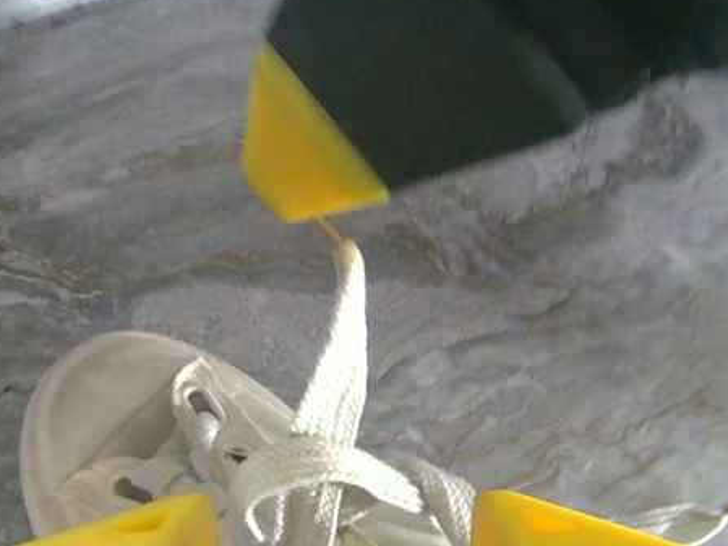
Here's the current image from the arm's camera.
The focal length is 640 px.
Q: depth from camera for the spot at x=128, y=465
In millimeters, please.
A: It's roughly 206 mm from the lens.
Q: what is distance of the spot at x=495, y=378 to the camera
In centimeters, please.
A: Maybe 30.5 cm.
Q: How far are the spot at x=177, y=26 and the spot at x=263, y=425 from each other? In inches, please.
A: It's about 15.8 in.
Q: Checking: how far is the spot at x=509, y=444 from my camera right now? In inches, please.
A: The depth is 11.1 in.
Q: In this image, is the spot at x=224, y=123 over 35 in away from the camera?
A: no
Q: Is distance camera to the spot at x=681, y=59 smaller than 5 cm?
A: no
